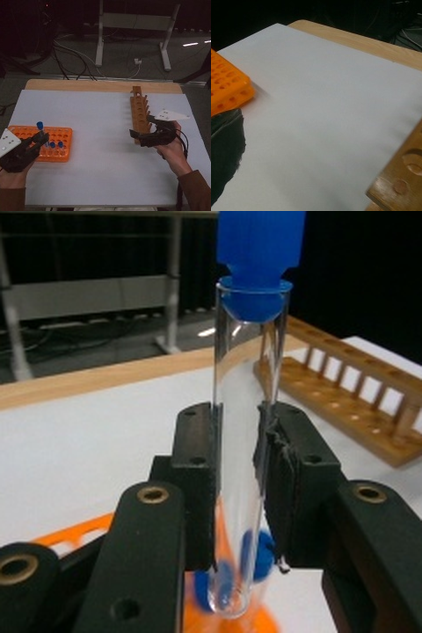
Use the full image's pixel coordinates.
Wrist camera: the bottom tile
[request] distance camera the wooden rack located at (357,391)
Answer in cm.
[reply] 48.8 cm
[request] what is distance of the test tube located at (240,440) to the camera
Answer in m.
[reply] 0.083 m
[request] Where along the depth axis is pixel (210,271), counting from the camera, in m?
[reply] 2.521 m
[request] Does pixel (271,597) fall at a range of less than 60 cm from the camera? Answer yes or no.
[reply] Yes
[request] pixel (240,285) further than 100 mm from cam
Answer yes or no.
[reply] No
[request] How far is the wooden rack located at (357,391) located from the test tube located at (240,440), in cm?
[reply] 44.6 cm
